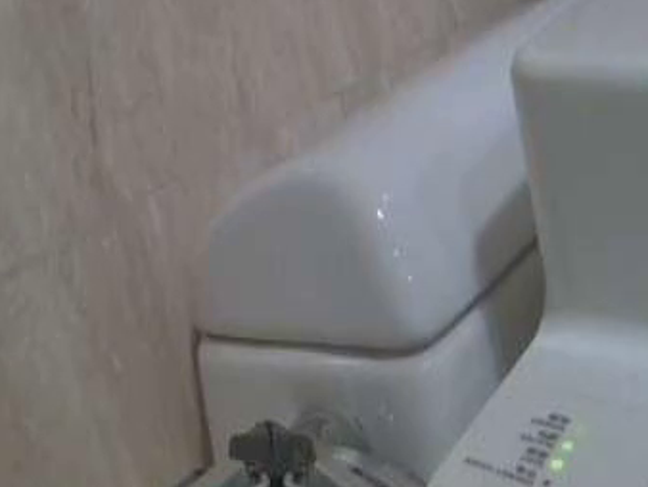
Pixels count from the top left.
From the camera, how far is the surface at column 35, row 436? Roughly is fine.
Depth: 267 mm.
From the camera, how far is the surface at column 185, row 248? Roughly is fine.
Depth: 339 mm.
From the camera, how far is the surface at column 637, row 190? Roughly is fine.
Depth: 218 mm.
